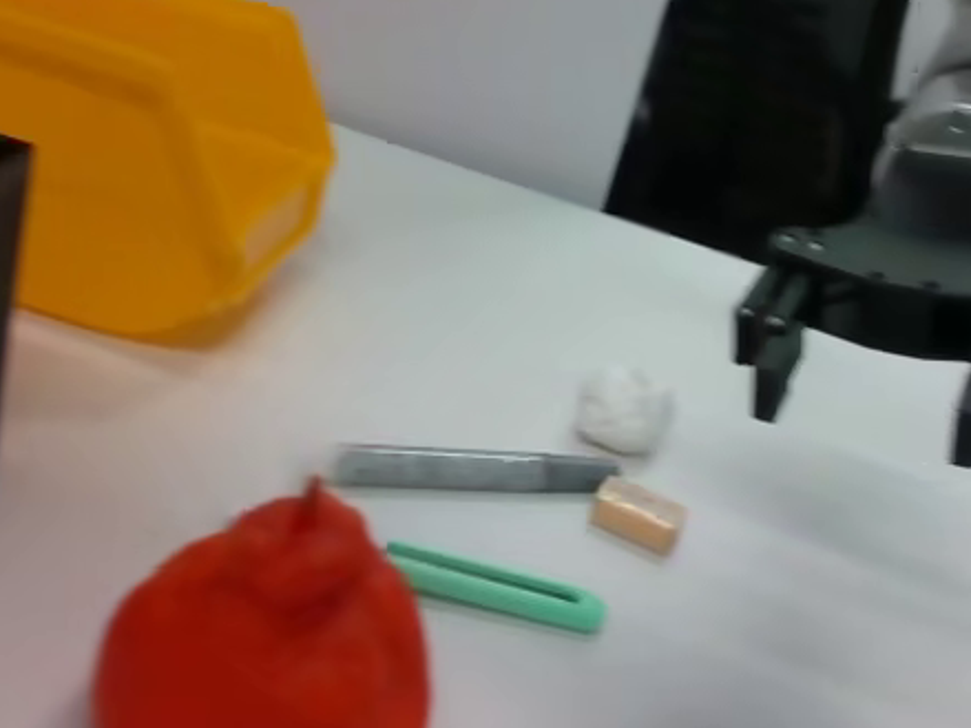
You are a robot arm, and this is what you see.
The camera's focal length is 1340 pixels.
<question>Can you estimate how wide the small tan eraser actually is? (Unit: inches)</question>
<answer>0.8</answer>
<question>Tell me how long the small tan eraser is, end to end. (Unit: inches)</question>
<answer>1.3</answer>
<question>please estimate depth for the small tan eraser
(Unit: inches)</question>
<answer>19.4</answer>
